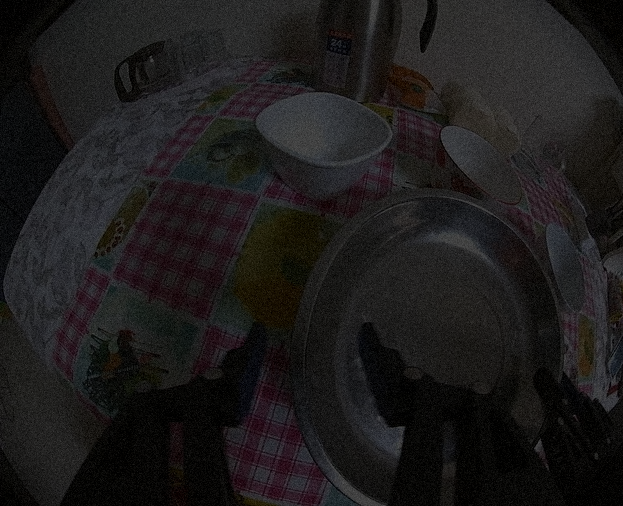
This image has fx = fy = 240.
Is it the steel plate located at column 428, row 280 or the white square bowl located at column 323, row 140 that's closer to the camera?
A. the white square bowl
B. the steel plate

B

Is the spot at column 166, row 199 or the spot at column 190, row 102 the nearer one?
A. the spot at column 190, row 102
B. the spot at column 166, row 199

B

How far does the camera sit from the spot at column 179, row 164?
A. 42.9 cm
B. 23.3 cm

B

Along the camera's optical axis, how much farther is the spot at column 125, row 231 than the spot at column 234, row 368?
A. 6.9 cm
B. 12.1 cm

B

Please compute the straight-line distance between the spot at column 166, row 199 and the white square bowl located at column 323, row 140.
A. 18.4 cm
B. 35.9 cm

A

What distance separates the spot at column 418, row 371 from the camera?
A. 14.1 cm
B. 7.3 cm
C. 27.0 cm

B

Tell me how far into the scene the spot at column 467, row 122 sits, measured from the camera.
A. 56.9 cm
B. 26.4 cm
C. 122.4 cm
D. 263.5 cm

B

